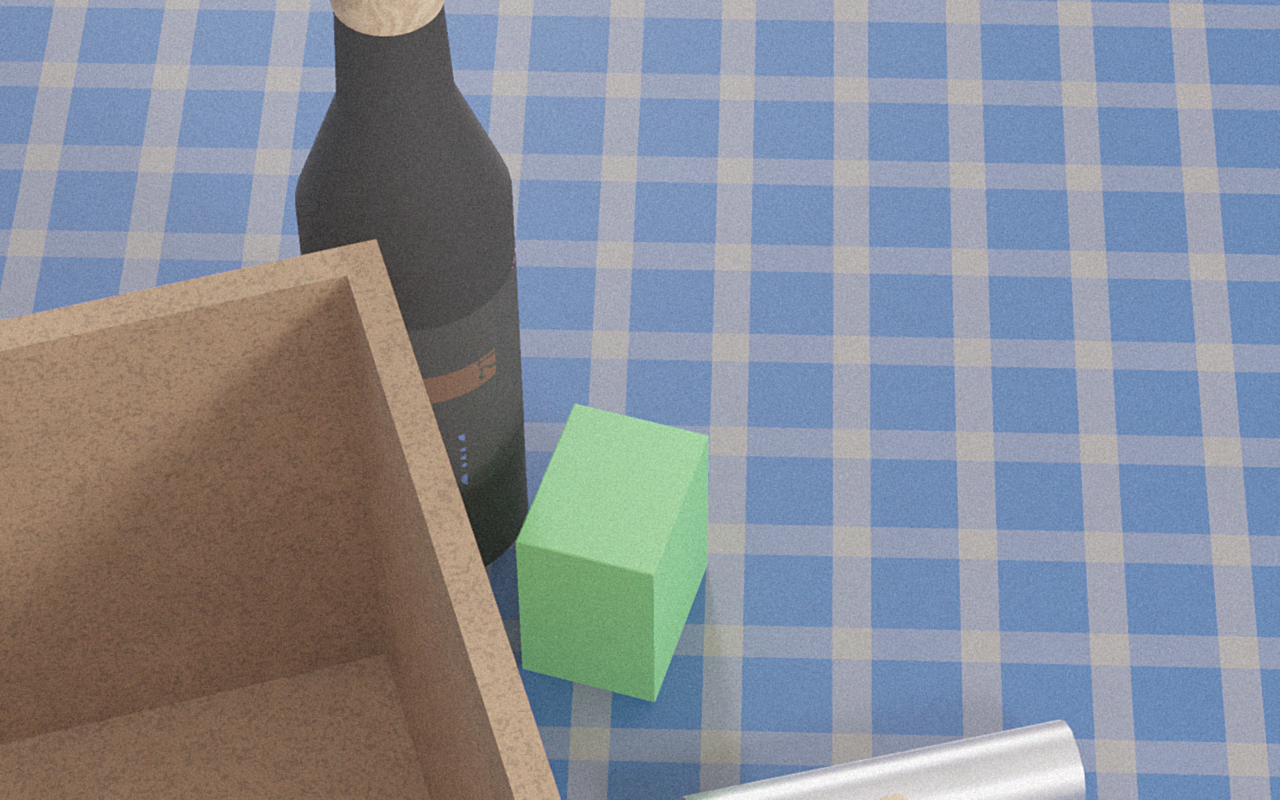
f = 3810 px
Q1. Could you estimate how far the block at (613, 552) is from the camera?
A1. Its depth is about 106.4 cm.

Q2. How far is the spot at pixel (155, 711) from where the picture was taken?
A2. It's roughly 110.2 cm from the lens.

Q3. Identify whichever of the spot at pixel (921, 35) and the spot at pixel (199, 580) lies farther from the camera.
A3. The spot at pixel (921, 35), I'd say.

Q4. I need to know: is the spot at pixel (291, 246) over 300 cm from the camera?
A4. no

